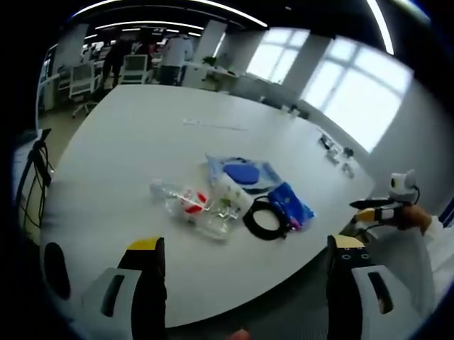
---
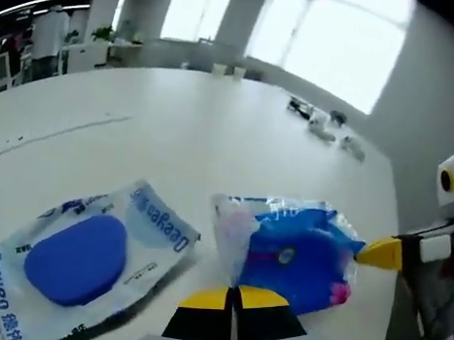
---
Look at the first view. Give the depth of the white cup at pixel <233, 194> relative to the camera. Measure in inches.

Approximately 11.2 inches

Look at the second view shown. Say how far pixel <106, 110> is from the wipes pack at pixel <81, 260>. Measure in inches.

Approximately 14.3 inches

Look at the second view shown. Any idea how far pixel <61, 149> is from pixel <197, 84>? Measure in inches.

Approximately 25.7 inches

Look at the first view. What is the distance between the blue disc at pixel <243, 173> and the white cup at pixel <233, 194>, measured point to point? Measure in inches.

Approximately 5.7 inches

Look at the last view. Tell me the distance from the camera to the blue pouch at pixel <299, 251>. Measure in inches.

Approximately 5.1 inches

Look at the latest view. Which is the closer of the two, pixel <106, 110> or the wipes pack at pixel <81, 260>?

The wipes pack at pixel <81, 260>

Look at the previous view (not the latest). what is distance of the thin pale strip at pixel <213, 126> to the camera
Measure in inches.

Approximately 23.1 inches

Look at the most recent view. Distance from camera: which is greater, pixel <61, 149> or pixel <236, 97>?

Pixel <236, 97>

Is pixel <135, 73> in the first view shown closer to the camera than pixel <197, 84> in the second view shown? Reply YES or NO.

NO

